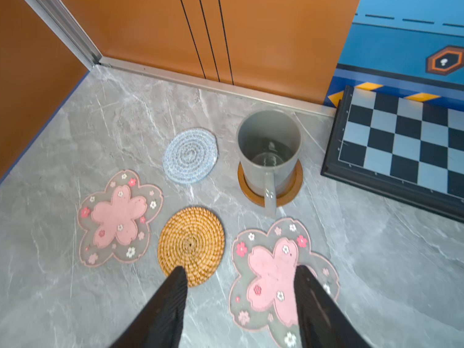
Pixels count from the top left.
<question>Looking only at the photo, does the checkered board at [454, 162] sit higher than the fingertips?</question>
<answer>Yes</answer>
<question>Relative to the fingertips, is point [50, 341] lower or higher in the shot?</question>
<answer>Lower</answer>
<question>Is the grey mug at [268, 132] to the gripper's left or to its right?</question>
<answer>Right</answer>
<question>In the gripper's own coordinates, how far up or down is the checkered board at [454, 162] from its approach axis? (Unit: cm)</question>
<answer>Down: 4.9 cm</answer>
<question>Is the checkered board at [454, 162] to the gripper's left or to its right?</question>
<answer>Right</answer>
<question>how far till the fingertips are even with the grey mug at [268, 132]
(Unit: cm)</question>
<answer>Around 22.2 cm</answer>
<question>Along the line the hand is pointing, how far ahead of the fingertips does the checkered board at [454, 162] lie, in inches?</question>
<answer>Around 8.0 in</answer>
